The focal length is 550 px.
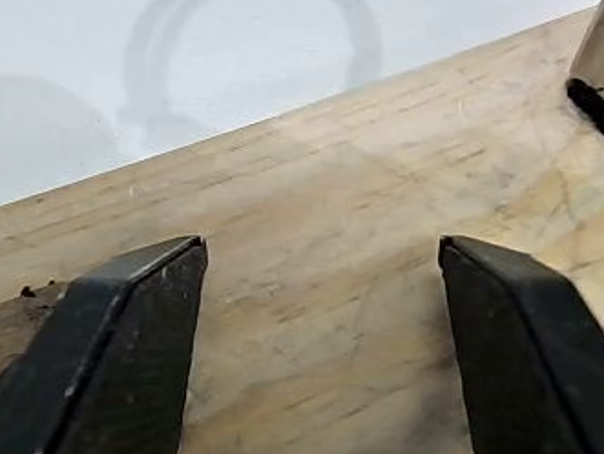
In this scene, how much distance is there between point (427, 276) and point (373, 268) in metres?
0.011

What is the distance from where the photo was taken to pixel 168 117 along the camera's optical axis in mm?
133

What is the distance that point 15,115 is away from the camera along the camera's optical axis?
131mm

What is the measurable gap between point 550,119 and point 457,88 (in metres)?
0.022

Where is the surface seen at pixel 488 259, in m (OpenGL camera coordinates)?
(0.030, -0.005, -0.087)

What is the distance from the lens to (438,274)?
0.352ft

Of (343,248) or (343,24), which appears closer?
(343,248)

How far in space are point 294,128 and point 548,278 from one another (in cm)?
6.6

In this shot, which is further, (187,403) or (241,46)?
(241,46)

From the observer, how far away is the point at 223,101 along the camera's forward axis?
0.136 metres

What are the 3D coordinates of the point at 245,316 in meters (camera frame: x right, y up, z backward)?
(-0.010, -0.016, -0.102)

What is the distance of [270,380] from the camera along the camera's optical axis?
9.7cm

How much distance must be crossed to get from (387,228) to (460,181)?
2.0cm

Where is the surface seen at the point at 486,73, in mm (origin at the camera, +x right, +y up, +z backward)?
(43, 36, -127)

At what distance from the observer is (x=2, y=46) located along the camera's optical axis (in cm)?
14.0

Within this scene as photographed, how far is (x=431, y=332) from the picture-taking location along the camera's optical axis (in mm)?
102

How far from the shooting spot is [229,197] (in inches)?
4.46

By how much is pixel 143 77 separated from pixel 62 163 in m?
0.029

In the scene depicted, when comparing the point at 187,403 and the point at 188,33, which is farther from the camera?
the point at 188,33

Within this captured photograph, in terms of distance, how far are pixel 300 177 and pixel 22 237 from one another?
0.179 ft

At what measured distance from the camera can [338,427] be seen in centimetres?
9.3
